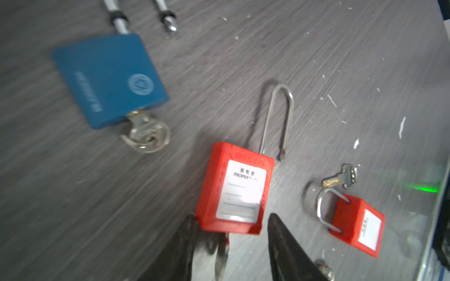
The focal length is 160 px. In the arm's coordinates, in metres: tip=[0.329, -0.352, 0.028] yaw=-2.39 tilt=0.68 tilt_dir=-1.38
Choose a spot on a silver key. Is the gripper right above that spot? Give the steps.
Silver key: pixel (222, 251)
Going straight down, the gripper lands at: (229, 224)
Offset right in the image ≈ -0.004 m
Offset up in the image ≈ -0.016 m
Image right, in the arm's axes = (cos(yaw), sin(yaw)) = (cos(-2.39), sin(-2.39)) = (-0.731, -0.683)
Image up, in the arm's axes = (-sin(yaw), cos(yaw)) = (0.683, -0.731)
Move = offset right × image right + offset up × image up = -0.004 × (-0.731, -0.683) + (-0.016) × (0.683, -0.731) = (-0.008, 0.014) m
New position = tip + move = (0.329, -0.352) + (-0.008, 0.014) = (0.321, -0.338) m
Distance to move = √((-0.008)² + 0.014²) = 0.016 m
Lined up (within 0.02 m)? 0.016 < 0.02, so yes
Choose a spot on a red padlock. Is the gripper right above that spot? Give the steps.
Red padlock: pixel (234, 192)
Going straight down, the gripper lands at: (229, 224)
Offset right in the image ≈ 0.000 m
Offset up in the image ≈ 0.019 m
Image right, in the arm's axes = (cos(yaw), sin(yaw)) = (cos(-2.39), sin(-2.39)) = (-0.731, -0.683)
Image up, in the arm's axes = (-sin(yaw), cos(yaw)) = (0.683, -0.731)
Move = offset right × image right + offset up × image up = 0.000 × (-0.731, -0.683) + 0.019 × (0.683, -0.731) = (0.013, -0.014) m
New position = tip + move = (0.329, -0.352) + (0.013, -0.014) = (0.342, -0.366) m
Distance to move = √(0.013² + (-0.014)²) = 0.019 m
Lined up (within 0.02 m)? 0.019 < 0.02, so yes
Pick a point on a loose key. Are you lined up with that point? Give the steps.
Loose key: pixel (346, 176)
Going straight down, the gripper lands at: (229, 224)
Offset right in the image ≈ 0.137 m
Offset up in the image ≈ 0.015 m
Image right, in the arm's axes = (cos(yaw), sin(yaw)) = (cos(-2.39), sin(-2.39)) = (-0.731, -0.683)
Image up, in the arm's axes = (-sin(yaw), cos(yaw)) = (0.683, -0.731)
Move = offset right × image right + offset up × image up = 0.137 × (-0.731, -0.683) + 0.015 × (0.683, -0.731) = (-0.090, -0.105) m
New position = tip + move = (0.329, -0.352) + (-0.090, -0.105) = (0.239, -0.457) m
Distance to move = √((-0.090)² + (-0.105)²) = 0.138 m
Lined up (within 0.02 m)? 0.138 ≥ 0.02, so no
